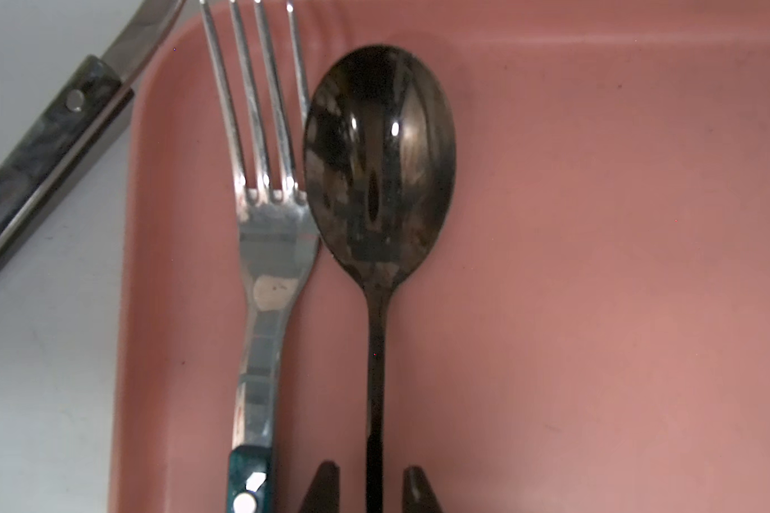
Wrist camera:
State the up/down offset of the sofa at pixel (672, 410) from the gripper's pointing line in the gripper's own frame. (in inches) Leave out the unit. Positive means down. Not in frame
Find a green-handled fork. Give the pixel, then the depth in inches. (271, 239), 4.1 inches
